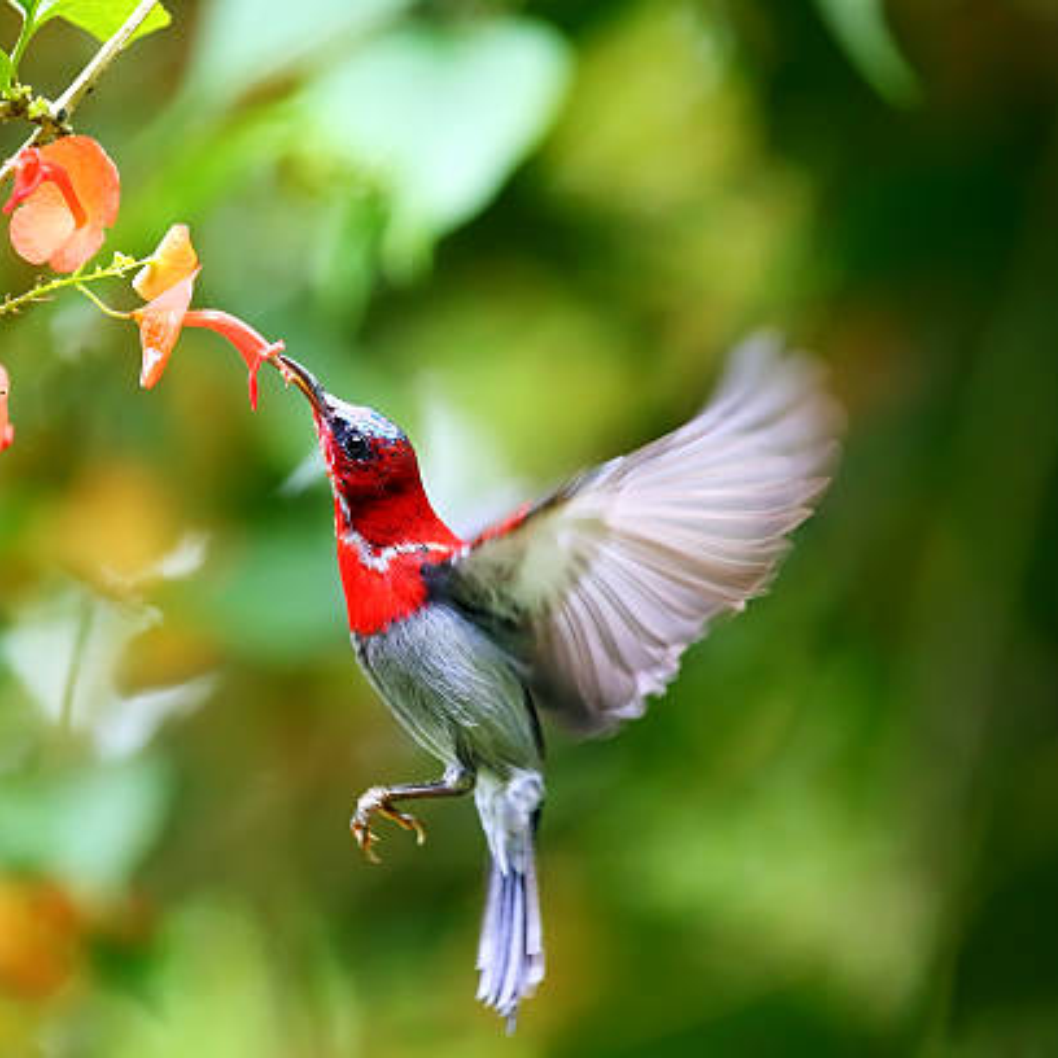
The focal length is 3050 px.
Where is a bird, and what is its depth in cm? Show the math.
Position in the image: (556, 602)
Edge pixels: (353, 836), (784, 348)
Apparent size = √((784 − 353)² + (836 − 348)²) = 651 px
Actual size ≈ 10.4 cm
Distance = focal length × actual size ÷ apparent size = 3050 × 10.4 ÷ 651 = 48.7 cm
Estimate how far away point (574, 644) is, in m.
0.503
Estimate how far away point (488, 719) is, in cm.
50.1
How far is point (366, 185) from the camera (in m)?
0.667
